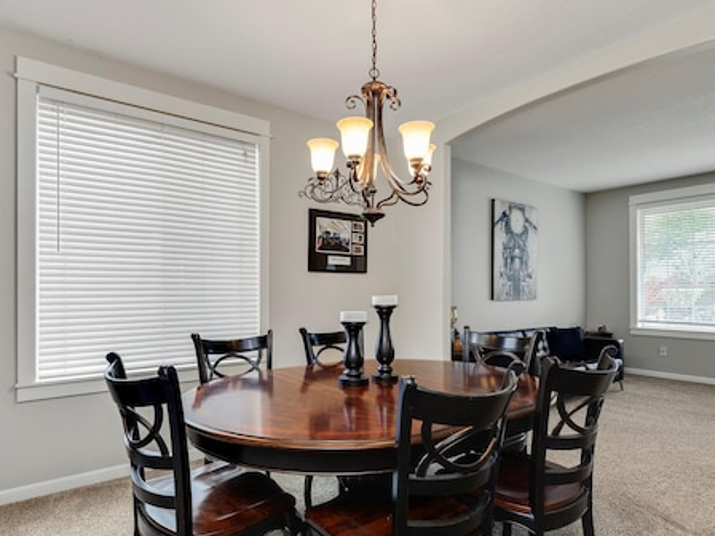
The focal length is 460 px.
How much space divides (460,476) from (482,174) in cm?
488

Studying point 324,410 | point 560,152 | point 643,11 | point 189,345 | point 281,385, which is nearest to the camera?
point 324,410

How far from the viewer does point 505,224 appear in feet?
19.5

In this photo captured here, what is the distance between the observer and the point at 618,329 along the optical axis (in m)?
6.97

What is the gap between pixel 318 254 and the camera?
12.8 feet

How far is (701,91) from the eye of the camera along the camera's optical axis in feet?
12.4

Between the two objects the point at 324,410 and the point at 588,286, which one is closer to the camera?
the point at 324,410

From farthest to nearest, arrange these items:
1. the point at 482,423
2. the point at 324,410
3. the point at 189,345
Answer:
the point at 189,345, the point at 324,410, the point at 482,423

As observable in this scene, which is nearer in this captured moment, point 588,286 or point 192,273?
point 192,273

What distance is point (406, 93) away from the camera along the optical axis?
139 inches

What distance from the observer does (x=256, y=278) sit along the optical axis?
11.6 feet

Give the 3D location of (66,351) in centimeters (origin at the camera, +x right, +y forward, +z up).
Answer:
(-176, 262, -51)

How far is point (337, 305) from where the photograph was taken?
404 centimetres

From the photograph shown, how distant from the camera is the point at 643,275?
6802 mm

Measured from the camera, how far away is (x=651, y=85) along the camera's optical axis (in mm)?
3661

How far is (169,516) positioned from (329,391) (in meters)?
0.76

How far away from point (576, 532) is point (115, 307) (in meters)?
2.89

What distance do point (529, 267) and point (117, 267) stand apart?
201 inches

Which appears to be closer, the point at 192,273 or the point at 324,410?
the point at 324,410

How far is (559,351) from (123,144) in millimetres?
5297

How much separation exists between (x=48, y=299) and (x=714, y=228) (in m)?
7.30

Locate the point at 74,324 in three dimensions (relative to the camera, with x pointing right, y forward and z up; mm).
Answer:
(-1731, 2661, -347)

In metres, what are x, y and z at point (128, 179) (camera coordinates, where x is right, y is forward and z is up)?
(-1.50, 2.93, 0.57)
